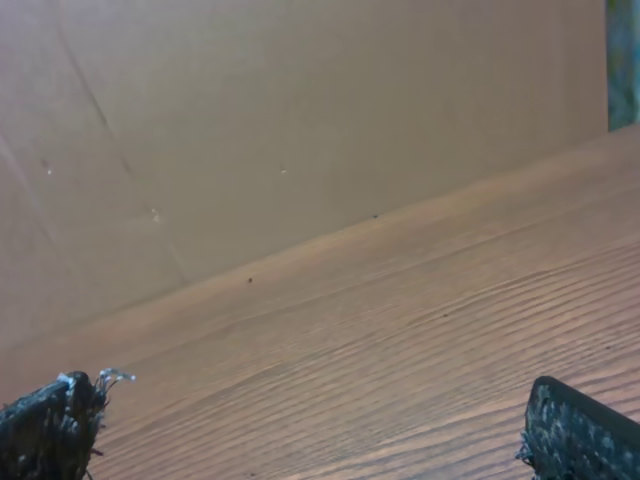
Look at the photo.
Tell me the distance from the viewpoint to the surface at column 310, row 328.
Around 446 mm.

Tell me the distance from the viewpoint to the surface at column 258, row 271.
Around 607 mm.

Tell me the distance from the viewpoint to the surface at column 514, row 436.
Around 271 mm.

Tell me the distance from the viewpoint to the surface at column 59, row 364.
Around 558 mm.

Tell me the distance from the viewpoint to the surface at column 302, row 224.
Around 635 mm.

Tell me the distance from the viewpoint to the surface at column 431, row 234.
Around 537 mm.

